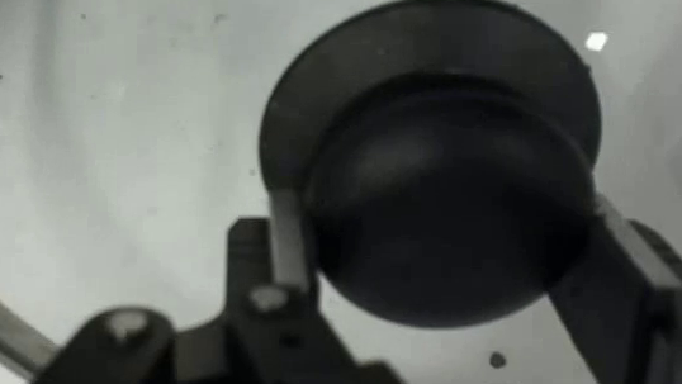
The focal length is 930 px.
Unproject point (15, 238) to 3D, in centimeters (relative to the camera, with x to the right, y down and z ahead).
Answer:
(-10.7, 1.6, 29.9)

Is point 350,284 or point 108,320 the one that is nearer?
point 108,320

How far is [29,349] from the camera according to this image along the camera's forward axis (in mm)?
217

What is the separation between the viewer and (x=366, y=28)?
165mm

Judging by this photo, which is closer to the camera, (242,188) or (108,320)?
(108,320)

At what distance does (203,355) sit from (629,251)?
2.72 inches

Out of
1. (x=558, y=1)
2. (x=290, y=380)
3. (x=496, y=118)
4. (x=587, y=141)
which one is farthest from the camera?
(x=558, y=1)

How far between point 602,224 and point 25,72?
0.616 feet

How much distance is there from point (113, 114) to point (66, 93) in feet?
0.052

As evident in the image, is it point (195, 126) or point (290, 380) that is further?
point (195, 126)

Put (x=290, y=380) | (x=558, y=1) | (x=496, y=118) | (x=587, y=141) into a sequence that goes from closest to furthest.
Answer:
(x=290, y=380), (x=496, y=118), (x=587, y=141), (x=558, y=1)

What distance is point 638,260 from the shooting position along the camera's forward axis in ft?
0.481

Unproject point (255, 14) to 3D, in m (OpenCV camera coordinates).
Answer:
(-0.025, -0.052, 0.269)

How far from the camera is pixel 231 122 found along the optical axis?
281 millimetres

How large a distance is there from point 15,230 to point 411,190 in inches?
7.34

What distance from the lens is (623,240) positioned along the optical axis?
153 millimetres

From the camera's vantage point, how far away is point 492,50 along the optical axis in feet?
0.543

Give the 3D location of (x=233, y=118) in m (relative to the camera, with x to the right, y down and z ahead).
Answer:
(-0.033, -0.022, 0.281)

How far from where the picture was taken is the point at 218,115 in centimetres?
28.1

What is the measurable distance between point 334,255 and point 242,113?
0.128m

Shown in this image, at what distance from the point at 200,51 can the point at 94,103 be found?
38mm

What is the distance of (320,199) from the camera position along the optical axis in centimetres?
15.8

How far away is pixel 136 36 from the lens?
0.893 ft
